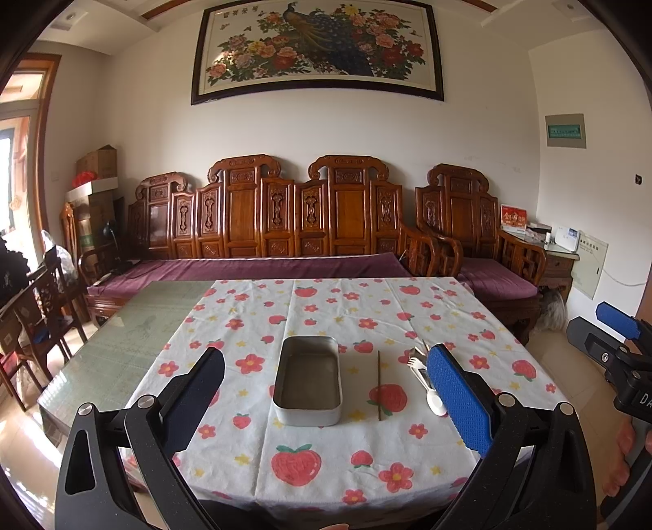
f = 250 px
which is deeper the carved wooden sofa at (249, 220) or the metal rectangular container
carved wooden sofa
